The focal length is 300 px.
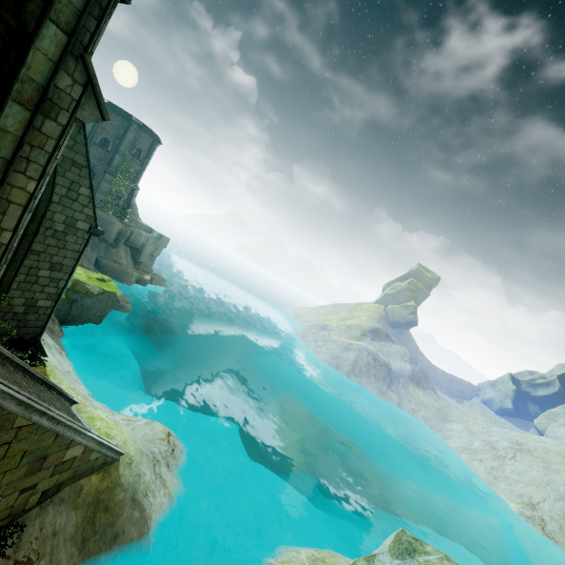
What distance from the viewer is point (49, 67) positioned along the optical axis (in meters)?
5.28

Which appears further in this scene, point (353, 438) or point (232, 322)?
point (232, 322)

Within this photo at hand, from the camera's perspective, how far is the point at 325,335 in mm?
49686

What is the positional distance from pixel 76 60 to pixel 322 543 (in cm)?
1731

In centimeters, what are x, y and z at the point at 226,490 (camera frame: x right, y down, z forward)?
(-235, 867, 1256)

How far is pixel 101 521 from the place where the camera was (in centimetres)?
798

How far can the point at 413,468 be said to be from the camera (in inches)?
1175

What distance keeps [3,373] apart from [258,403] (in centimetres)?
3069

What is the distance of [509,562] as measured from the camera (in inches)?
919

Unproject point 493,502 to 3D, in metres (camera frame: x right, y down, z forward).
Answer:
(19.17, 20.15, 28.15)

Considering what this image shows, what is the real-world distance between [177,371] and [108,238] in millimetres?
15420

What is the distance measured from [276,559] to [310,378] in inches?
1190

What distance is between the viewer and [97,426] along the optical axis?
387 inches

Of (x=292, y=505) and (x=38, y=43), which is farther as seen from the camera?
(x=292, y=505)

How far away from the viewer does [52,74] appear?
5353 millimetres

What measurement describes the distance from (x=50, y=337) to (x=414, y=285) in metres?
72.2

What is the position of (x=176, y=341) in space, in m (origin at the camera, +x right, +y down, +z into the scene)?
(-14.00, 7.90, 39.86)

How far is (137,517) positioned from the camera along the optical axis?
876 cm

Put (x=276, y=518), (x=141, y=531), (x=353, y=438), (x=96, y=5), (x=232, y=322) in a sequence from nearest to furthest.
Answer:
1. (x=96, y=5)
2. (x=141, y=531)
3. (x=276, y=518)
4. (x=353, y=438)
5. (x=232, y=322)

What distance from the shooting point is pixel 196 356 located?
4094 cm

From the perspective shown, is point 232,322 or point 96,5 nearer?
point 96,5

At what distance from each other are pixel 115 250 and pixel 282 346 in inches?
1129

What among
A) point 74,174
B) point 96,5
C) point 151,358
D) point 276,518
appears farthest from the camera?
point 151,358
